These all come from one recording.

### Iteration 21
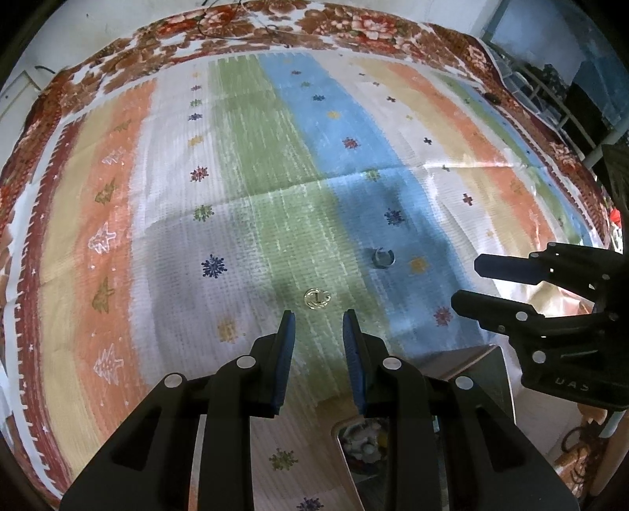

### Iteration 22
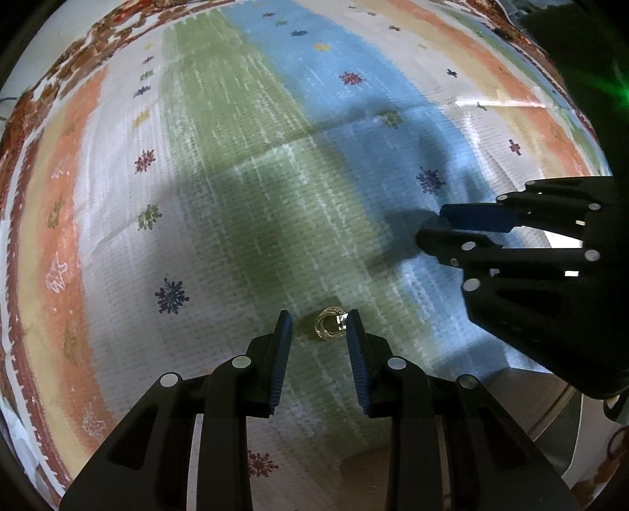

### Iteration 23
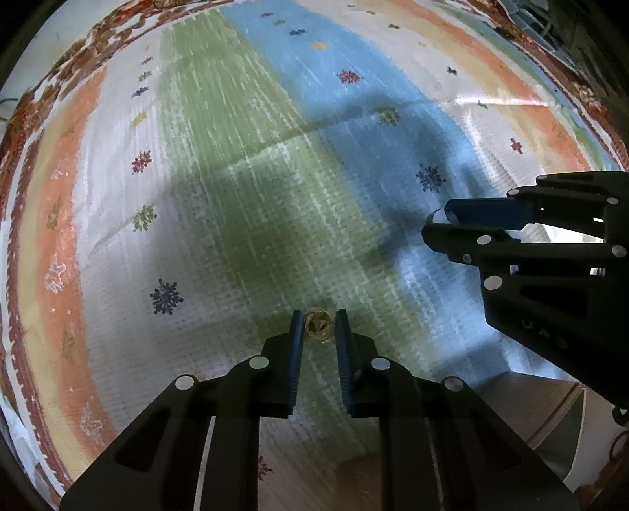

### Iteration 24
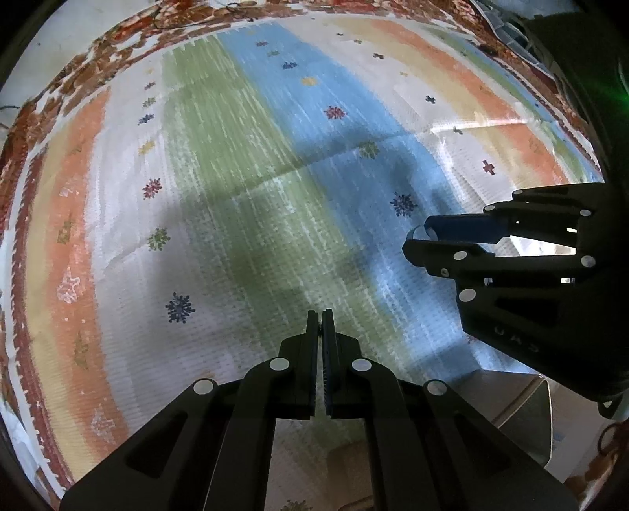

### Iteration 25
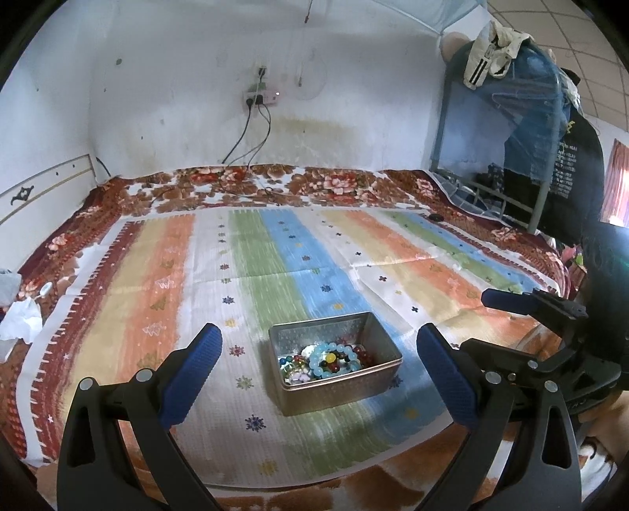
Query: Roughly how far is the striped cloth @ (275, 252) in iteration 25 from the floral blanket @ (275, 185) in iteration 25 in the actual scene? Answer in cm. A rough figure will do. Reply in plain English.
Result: A string stretched from the striped cloth @ (275, 252) in iteration 25 to the floral blanket @ (275, 185) in iteration 25 would measure 61 centimetres.
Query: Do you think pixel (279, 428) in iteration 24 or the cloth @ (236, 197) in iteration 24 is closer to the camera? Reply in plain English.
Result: Out of pixel (279, 428) in iteration 24 and the cloth @ (236, 197) in iteration 24, closest to the camera is pixel (279, 428) in iteration 24.
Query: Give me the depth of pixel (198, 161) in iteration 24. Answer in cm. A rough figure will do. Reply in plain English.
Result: Pixel (198, 161) in iteration 24 appears at a camera distance of 19 centimetres.
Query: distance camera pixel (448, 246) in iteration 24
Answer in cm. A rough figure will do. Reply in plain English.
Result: The estimated depth of pixel (448, 246) in iteration 24 from the camera is 11 centimetres.
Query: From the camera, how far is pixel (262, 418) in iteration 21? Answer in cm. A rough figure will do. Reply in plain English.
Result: Pixel (262, 418) in iteration 21 sits 16 centimetres from the camera.
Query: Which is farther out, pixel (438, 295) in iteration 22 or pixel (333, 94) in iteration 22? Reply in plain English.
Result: Comparing pixel (438, 295) in iteration 22 with pixel (333, 94) in iteration 22, the object at greater depth is pixel (333, 94) in iteration 22.
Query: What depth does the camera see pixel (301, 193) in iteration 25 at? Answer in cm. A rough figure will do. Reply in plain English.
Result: In camera coordinates, pixel (301, 193) in iteration 25 has a depth of 107 centimetres.
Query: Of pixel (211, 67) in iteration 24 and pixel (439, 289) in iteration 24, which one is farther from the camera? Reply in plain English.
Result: Depth comparison of pixel (439, 289) in iteration 24 and pixel (211, 67) in iteration 24: the farther is pixel (211, 67) in iteration 24.
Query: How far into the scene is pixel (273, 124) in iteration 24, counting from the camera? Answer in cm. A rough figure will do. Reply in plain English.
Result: From the lens, pixel (273, 124) in iteration 24 is about 20 centimetres away.
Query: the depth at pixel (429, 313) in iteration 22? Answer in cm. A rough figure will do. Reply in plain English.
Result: From the lens, pixel (429, 313) in iteration 22 is about 13 centimetres away.
